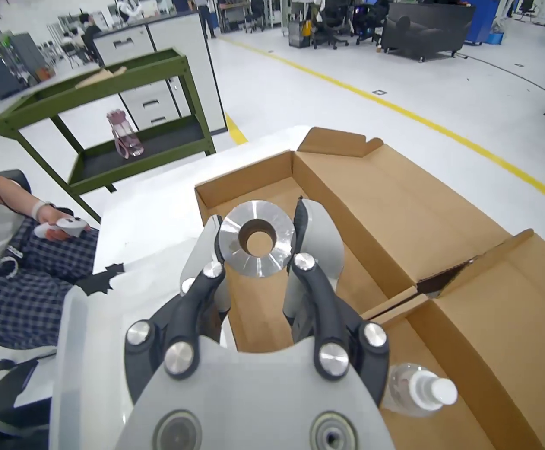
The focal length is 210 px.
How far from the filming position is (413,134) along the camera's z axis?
1.542 metres

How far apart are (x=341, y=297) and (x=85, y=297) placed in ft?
1.167

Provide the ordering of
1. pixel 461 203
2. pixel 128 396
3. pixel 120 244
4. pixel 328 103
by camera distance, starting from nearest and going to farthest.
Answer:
pixel 128 396
pixel 461 203
pixel 120 244
pixel 328 103

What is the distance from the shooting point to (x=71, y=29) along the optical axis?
3609mm

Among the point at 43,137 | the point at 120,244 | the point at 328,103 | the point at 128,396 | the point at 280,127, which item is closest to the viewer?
the point at 128,396

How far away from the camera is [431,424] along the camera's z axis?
210mm

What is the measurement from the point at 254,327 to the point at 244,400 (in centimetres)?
26.2

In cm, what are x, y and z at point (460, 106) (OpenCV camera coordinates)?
(174.7, -109.5, 178.4)

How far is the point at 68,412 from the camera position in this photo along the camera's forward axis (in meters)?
0.184

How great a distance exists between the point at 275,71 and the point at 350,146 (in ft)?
10.144

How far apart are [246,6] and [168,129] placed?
5621 millimetres

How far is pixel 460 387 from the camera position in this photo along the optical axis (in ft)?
0.715

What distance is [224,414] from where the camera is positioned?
0.048 meters

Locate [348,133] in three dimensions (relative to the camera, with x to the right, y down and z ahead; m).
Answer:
(0.164, -0.202, 0.445)

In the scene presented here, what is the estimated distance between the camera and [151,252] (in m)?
0.396

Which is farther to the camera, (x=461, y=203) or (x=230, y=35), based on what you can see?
(x=230, y=35)

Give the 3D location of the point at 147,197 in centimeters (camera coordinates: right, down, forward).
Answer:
(-31.5, -6.8, 49.5)

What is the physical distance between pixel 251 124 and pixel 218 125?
316 mm

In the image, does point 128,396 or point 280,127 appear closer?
point 128,396

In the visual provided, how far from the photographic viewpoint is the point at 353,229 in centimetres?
31.7

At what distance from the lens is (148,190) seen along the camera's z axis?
1.677ft

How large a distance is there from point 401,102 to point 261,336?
2.443 meters

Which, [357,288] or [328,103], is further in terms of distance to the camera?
[328,103]
